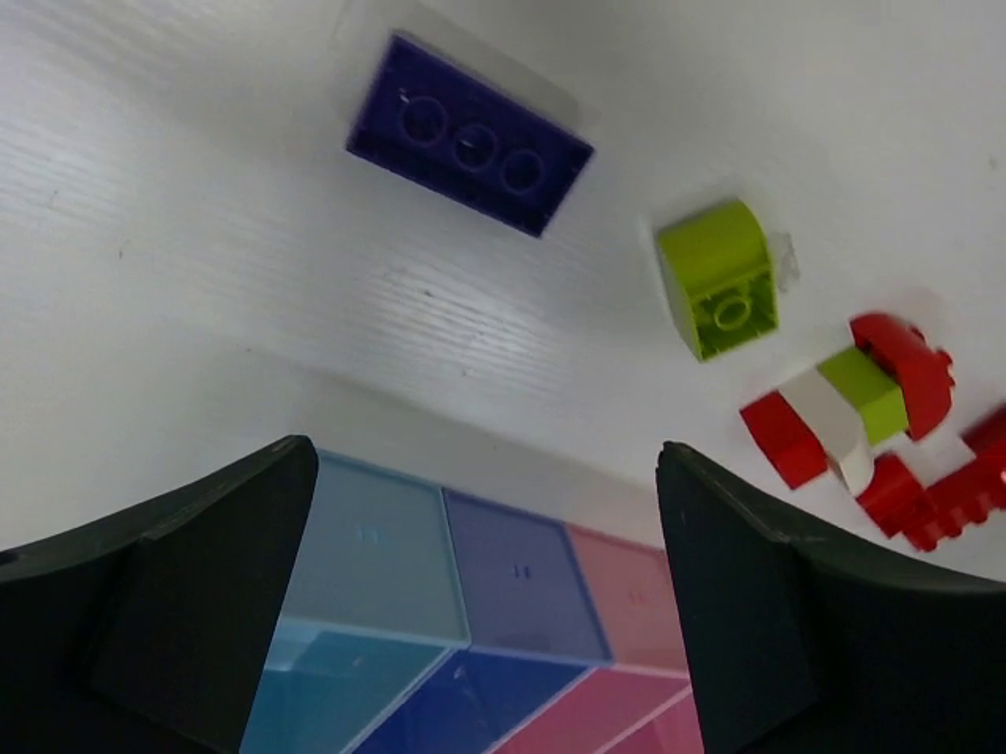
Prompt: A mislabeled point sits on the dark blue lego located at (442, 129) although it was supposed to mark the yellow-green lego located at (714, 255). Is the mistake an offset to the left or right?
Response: left

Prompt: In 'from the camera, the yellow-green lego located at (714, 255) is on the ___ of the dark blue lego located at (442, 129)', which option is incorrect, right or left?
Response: left

